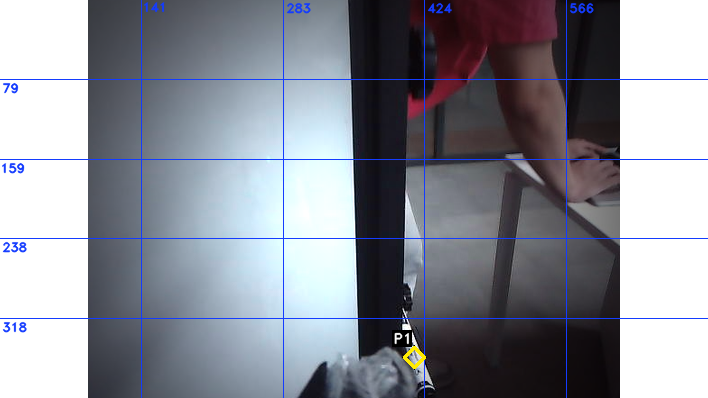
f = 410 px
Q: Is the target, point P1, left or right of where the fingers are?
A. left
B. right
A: B.
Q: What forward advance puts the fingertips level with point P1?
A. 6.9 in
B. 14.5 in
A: A.
